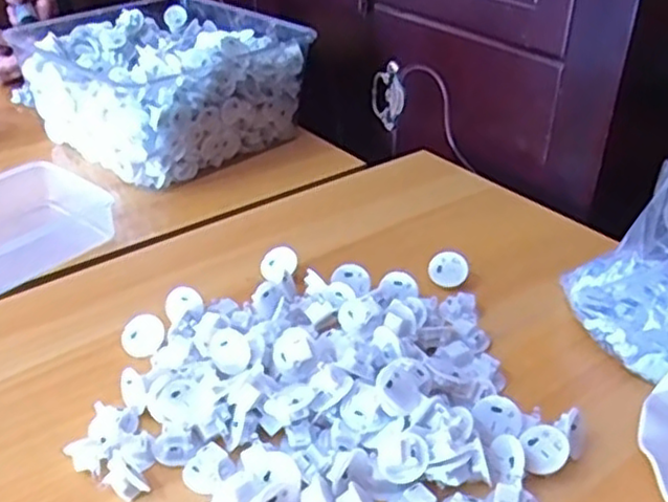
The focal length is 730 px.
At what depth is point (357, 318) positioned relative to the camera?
0.54 meters

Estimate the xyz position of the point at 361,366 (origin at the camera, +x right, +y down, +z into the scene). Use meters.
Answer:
(0.019, 0.079, 0.502)

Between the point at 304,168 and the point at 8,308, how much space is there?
0.42m

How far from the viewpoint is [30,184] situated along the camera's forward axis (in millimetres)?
838

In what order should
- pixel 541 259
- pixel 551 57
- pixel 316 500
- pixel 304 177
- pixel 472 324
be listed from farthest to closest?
pixel 304 177
pixel 551 57
pixel 541 259
pixel 472 324
pixel 316 500

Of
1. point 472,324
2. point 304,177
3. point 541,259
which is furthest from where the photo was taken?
point 304,177

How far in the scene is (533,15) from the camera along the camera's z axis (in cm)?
76.7

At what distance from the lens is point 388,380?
47.6 centimetres

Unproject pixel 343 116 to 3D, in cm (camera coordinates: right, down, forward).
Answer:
(1.6, -21.9, 120.6)

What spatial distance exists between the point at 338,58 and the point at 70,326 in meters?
0.68

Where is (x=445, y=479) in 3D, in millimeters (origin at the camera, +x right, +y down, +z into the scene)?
(67, 138, 439)

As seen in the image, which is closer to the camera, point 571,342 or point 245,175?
point 571,342

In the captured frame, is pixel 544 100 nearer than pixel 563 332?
No

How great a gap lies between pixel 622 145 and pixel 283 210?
68.6cm

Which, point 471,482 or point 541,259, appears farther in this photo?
point 541,259

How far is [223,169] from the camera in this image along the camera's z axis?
3.116 ft

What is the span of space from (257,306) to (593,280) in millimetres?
267

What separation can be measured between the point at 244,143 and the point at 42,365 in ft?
1.51

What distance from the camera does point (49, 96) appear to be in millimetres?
936

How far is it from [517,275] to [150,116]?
1.462 feet

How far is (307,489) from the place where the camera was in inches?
17.24

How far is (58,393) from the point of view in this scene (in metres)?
0.54

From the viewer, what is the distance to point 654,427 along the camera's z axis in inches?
19.09
